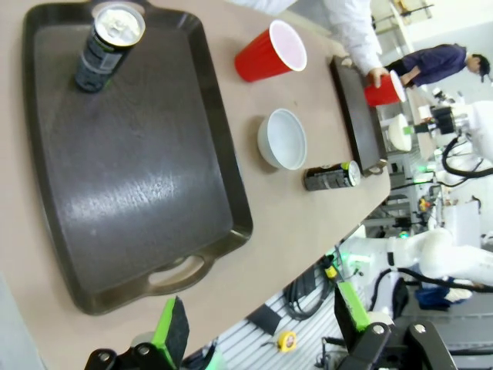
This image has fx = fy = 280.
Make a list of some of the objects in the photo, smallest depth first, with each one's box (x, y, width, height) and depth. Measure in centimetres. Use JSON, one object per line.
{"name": "black beverage can", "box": [75, 4, 71, 88], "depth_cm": 21.1}
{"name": "black serving tray", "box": [22, 1, 231, 313], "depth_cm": 33.9}
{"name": "black beverage can", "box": [304, 161, 57, 30], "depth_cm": 51.4}
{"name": "white bowl", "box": [257, 109, 50, 61], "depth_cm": 54.1}
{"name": "yellow tape measure", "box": [277, 331, 20, 21], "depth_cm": 70.2}
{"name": "white bowl", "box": [388, 114, 24, 38], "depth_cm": 76.6}

